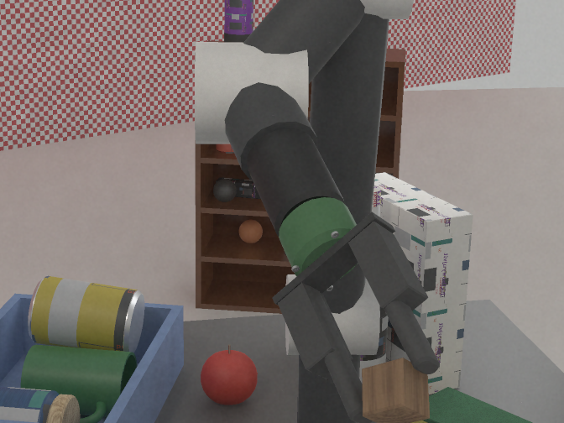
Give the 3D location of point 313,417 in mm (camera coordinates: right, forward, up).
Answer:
(29, 1038, -190)

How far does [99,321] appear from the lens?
3.902 ft

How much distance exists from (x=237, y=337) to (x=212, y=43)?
0.633 m

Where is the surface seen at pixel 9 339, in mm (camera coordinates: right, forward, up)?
(-308, 1280, -145)

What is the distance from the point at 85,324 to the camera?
119.1 centimetres

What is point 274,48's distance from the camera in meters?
0.809

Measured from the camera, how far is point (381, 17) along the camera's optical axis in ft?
2.781

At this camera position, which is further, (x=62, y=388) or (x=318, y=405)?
(x=62, y=388)

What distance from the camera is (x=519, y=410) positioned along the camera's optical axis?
122.4 centimetres

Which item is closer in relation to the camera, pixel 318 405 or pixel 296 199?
pixel 296 199

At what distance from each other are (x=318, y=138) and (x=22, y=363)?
1.861 ft

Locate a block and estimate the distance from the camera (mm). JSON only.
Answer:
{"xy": [394, 393], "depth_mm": 622}

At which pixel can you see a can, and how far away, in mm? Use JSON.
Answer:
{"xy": [86, 315], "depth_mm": 1191}

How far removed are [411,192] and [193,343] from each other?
328 mm

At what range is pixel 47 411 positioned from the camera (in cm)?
107.2

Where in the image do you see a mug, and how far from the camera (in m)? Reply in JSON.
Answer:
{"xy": [80, 376], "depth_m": 1.157}

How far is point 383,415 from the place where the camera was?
62.9cm

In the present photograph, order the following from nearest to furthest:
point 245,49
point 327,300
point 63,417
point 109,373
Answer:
1. point 245,49
2. point 327,300
3. point 63,417
4. point 109,373

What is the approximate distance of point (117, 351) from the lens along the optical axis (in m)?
1.187

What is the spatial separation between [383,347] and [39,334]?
0.376 meters
